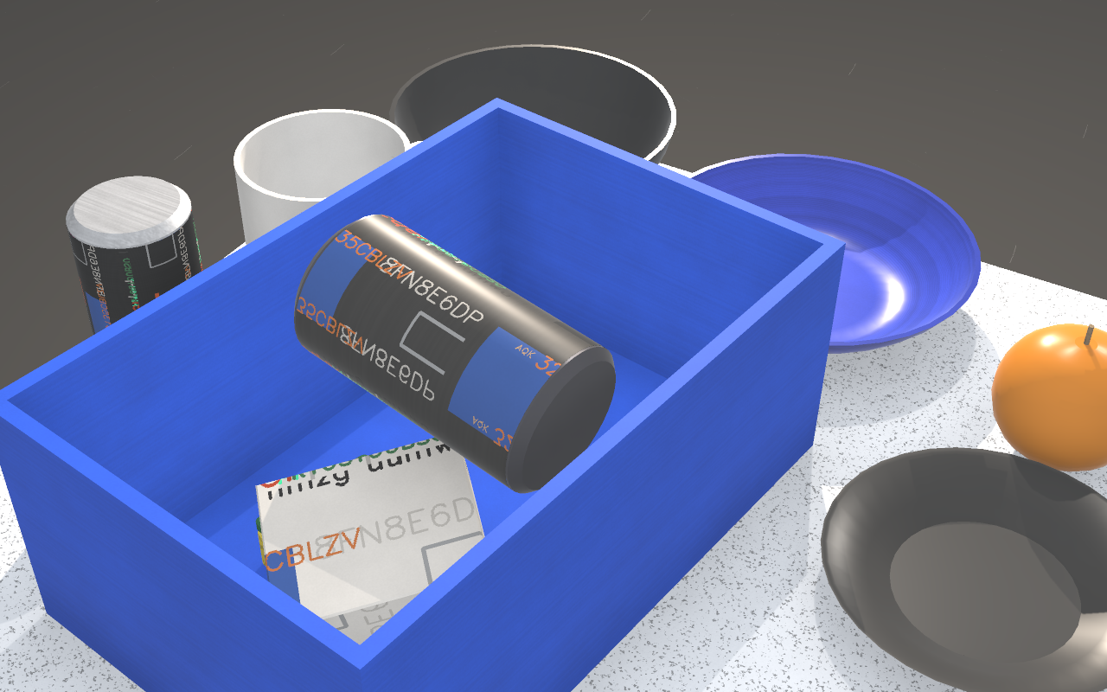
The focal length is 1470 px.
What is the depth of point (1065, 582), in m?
0.641
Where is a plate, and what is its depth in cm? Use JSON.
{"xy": [975, 569], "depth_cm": 64.7}
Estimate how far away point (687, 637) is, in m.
0.620
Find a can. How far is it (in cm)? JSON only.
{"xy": [454, 351], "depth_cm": 55.6}
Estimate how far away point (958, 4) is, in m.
2.675
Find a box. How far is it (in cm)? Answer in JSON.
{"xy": [368, 532], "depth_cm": 57.7}
